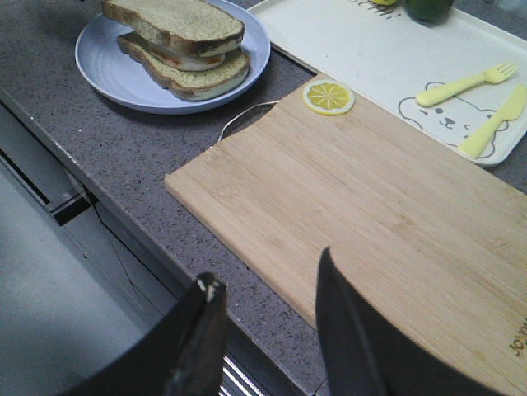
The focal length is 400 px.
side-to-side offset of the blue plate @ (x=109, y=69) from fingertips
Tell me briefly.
For the blue plate @ (x=109, y=69): 19 centimetres to the left.

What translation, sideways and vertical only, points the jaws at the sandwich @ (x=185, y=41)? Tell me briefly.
Just 8 centimetres to the left and 6 centimetres up.

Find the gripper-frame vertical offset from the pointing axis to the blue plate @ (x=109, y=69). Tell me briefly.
Just 3 centimetres up.

